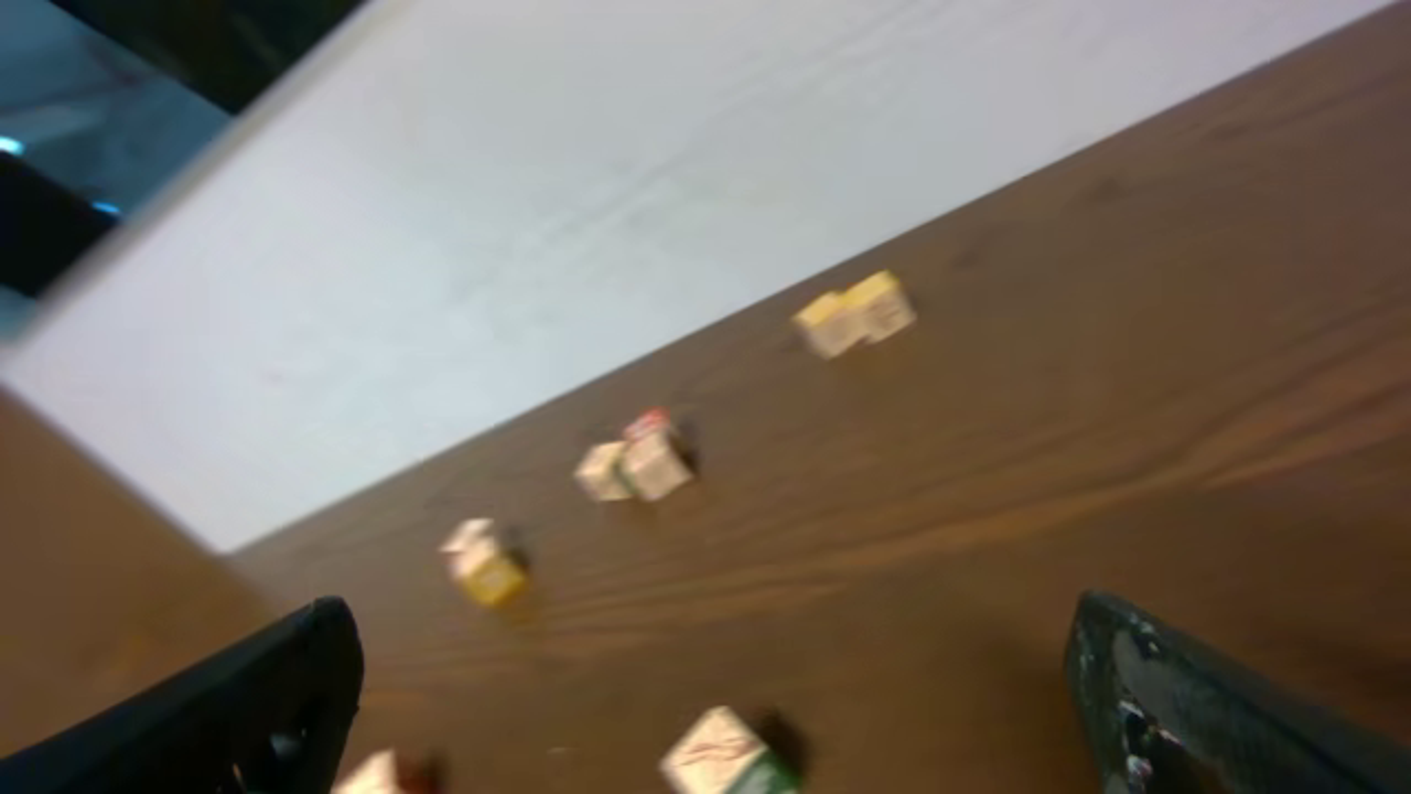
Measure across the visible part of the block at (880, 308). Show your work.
Real span ~ 4.0 cm
Endpoints: (866, 278), (892, 334)
Span in pixels = sqrt((892 - 866)**2 + (334 - 278)**2) = 62 px
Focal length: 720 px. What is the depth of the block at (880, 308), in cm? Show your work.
Depth = focal length * real span / span in pixels = 720 * 4.0 / 62 = 46.5 cm
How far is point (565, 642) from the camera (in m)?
0.407
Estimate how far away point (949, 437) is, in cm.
36.1
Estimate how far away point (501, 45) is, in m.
0.537
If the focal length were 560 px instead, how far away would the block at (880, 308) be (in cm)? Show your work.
Depth = focal length * real span / span in pixels = 560 * 4.0 / 62 = 36.1 cm
